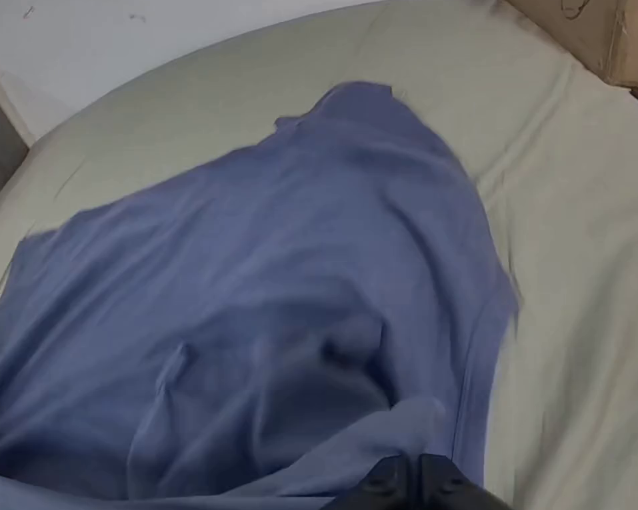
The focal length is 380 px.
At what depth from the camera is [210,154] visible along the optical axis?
1.503 ft

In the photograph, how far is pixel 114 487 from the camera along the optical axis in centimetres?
21.2

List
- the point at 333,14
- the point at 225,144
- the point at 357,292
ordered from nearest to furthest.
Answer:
the point at 357,292
the point at 225,144
the point at 333,14

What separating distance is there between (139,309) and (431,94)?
0.384 metres

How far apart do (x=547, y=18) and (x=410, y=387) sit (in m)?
0.687

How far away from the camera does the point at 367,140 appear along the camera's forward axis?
32.8 centimetres

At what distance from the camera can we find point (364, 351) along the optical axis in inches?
8.57

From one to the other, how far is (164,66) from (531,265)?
105.3 cm

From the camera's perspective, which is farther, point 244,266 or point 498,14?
point 498,14

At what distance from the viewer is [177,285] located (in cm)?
31.0

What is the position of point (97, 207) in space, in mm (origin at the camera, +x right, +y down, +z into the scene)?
(-310, -72, 480)

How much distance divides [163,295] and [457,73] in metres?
0.427

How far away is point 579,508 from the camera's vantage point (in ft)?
0.425

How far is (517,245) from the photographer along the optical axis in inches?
9.64

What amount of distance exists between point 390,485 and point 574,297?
7.83 inches

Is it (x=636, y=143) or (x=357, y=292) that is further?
(x=636, y=143)

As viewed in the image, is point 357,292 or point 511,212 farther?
point 511,212

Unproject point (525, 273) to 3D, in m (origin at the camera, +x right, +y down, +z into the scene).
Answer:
(0.138, 0.010, 0.229)

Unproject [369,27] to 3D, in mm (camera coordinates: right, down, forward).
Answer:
(74, -445, 657)

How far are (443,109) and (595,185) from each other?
18.8 cm

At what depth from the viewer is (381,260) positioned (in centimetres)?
25.6

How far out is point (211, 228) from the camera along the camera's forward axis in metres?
0.340

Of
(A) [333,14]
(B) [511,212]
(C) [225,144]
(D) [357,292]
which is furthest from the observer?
(A) [333,14]
